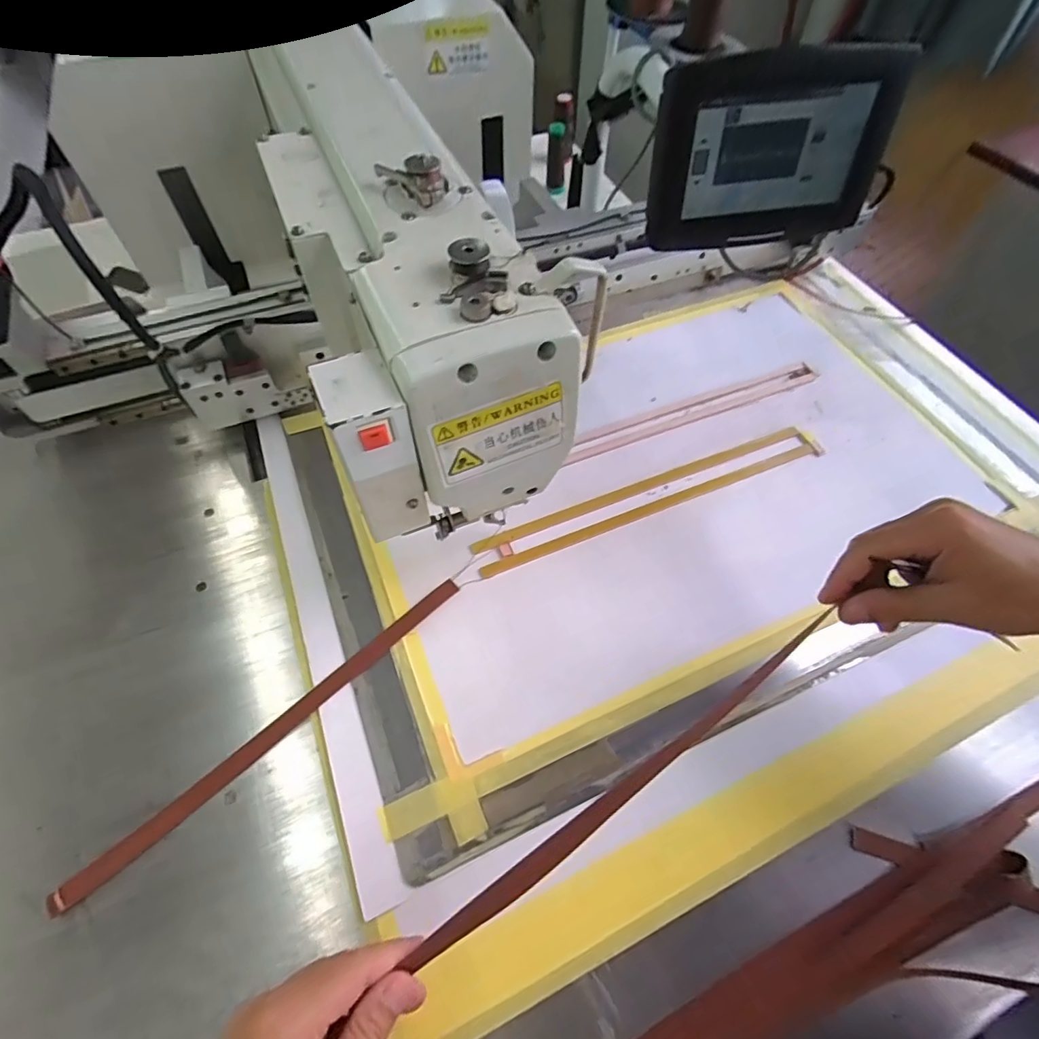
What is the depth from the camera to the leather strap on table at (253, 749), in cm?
42.7
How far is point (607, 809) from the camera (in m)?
0.334
